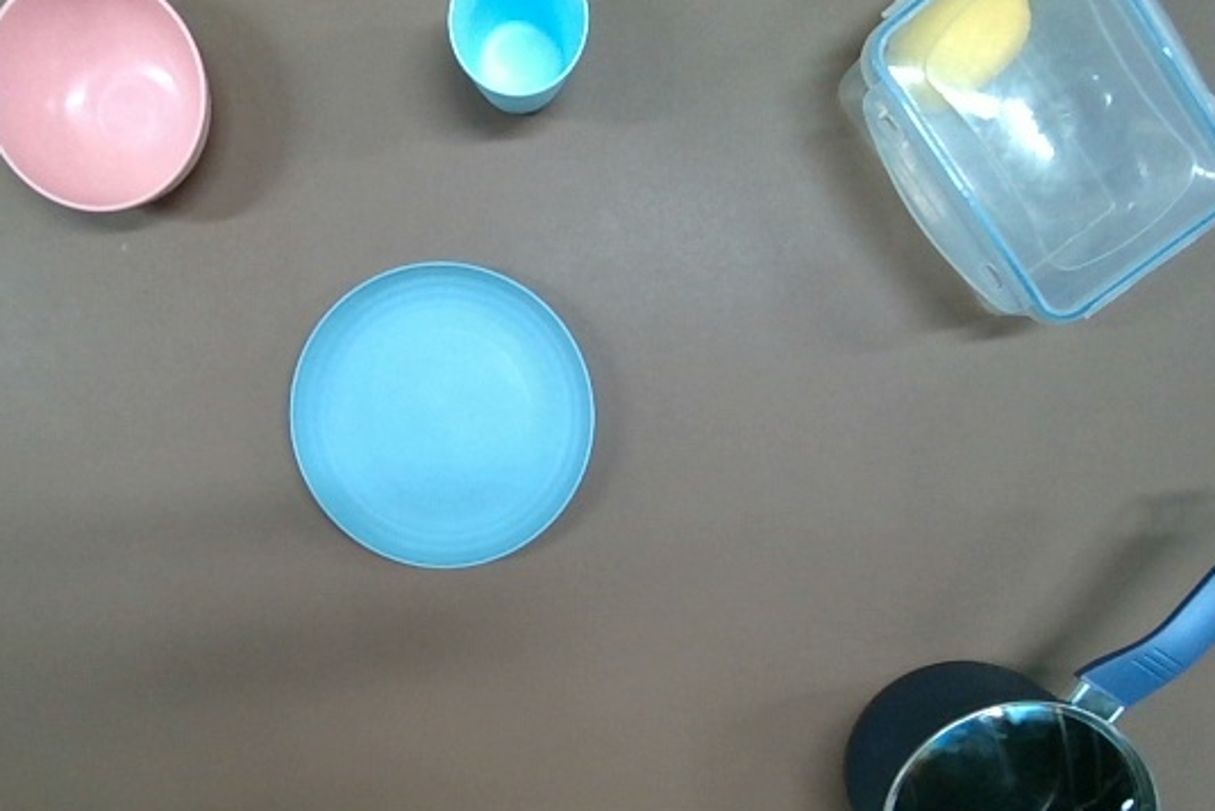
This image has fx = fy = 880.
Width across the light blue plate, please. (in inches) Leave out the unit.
8.0
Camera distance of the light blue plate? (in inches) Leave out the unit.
23.3
